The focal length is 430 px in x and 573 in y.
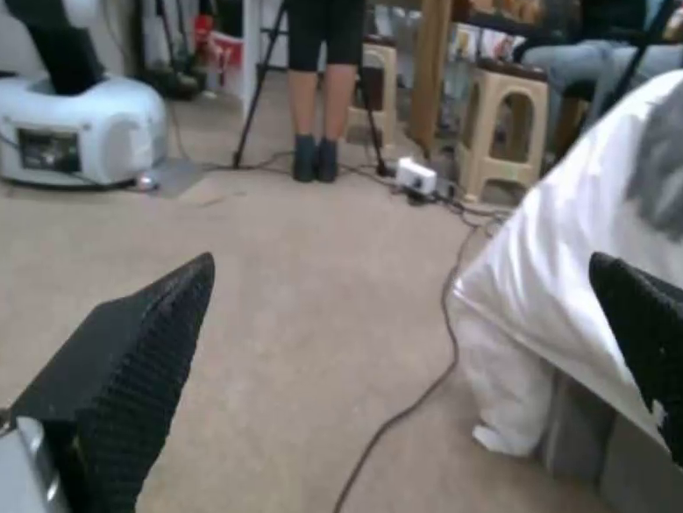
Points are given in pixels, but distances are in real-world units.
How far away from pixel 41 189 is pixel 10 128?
156mm

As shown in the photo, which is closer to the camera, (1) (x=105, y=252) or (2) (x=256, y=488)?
(2) (x=256, y=488)

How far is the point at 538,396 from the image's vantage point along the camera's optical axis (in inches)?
27.93

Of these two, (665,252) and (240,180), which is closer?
(665,252)

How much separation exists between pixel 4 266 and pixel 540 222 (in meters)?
1.192

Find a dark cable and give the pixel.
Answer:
(393, 420)

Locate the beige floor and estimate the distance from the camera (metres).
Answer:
(294, 296), 1.097 metres

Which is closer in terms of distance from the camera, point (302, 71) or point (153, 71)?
point (302, 71)

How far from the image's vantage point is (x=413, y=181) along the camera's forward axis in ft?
5.799

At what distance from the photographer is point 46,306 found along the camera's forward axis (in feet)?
3.145

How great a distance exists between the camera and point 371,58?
220.0 centimetres

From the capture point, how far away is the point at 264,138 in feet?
7.025

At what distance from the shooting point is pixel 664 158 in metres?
0.484

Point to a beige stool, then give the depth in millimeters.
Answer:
(503, 131), 1803 millimeters

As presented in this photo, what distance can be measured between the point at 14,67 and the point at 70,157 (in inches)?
50.38

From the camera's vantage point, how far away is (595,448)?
2.293 ft

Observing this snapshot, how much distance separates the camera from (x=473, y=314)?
75.6cm

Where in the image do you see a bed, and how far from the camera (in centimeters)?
(608, 236), 54.9 centimeters

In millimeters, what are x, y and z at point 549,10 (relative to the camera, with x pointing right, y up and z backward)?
(876, 778, -1756)

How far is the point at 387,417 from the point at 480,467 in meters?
0.179

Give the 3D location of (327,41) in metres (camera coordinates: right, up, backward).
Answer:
(-0.053, 0.612, -1.631)
